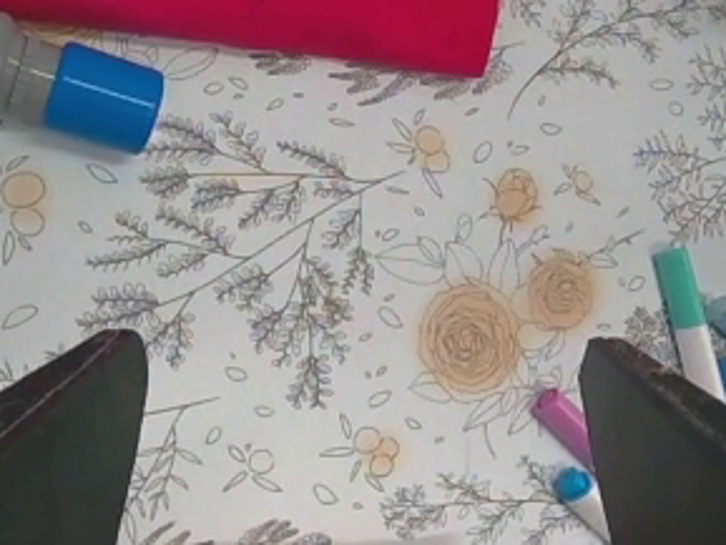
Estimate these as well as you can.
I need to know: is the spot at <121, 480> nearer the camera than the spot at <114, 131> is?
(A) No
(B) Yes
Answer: B
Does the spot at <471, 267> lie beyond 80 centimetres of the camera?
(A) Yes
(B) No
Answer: B
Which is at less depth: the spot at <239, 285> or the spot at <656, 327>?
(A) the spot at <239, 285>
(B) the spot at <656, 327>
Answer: A
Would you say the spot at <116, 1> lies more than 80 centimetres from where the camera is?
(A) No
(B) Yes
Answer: A
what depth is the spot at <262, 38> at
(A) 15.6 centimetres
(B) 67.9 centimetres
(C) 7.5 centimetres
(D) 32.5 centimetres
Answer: D
